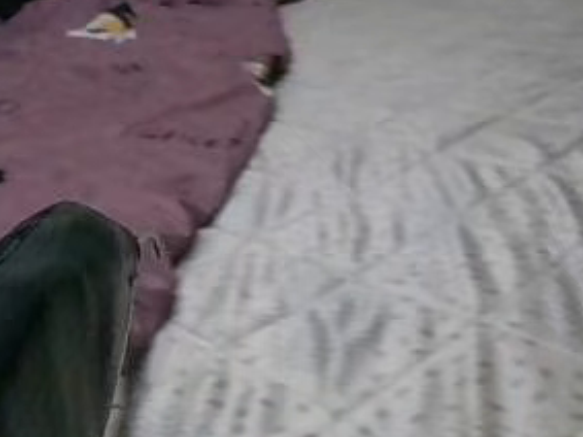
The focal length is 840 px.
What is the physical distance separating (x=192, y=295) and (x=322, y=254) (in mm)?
88

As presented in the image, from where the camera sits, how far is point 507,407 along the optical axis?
38.6cm

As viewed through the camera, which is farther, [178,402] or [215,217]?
[215,217]

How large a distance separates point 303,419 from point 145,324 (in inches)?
4.98

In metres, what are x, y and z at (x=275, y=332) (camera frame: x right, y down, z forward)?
(-0.009, 0.065, 0.479)

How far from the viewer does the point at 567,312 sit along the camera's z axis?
0.447 meters

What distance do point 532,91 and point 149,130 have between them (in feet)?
1.176

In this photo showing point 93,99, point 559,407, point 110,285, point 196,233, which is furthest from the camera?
point 93,99

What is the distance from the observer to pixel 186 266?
568 millimetres

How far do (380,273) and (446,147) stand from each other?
0.685 feet

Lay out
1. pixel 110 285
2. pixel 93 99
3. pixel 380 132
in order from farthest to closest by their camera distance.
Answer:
pixel 93 99 → pixel 380 132 → pixel 110 285

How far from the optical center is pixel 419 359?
1.416ft

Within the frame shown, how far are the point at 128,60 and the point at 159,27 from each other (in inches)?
4.36

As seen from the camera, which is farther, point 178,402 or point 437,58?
point 437,58

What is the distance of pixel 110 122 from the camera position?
0.809 meters

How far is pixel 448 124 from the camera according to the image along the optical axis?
736mm

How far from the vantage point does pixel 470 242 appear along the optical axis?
21.18 inches

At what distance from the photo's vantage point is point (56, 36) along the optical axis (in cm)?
108.0

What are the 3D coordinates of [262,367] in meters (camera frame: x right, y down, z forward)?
(-0.015, 0.079, 0.449)

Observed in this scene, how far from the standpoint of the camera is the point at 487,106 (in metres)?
0.765

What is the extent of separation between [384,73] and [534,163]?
31.1cm

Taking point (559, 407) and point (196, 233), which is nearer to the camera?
point (559, 407)

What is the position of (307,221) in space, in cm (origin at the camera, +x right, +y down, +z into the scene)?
(1.2, 0.2, 60.3)
